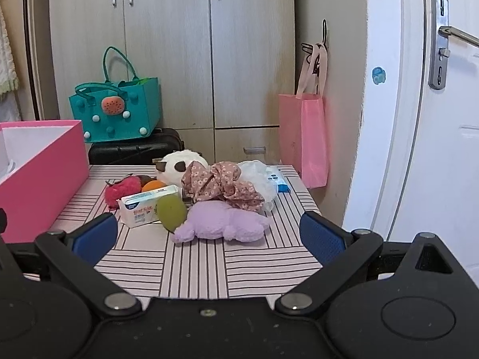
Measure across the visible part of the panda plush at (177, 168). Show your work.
Physical size ≈ 7.2 cm
Edges: (160, 181), (198, 153)
Size in the image = sqrt((198 - 160)^2 + (181 - 153)^2) = 47 px
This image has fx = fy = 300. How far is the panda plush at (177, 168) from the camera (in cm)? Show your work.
Distance = focal length * physical size / size in the image = 300 * 7.2 / 47 = 46.0 cm
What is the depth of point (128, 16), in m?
1.114
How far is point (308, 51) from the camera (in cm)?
87.6
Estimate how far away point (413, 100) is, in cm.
55.6
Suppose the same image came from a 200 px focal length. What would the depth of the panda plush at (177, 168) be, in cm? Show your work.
Distance = focal length * physical size / size in the image = 200 * 7.2 / 47 = 30.6 cm
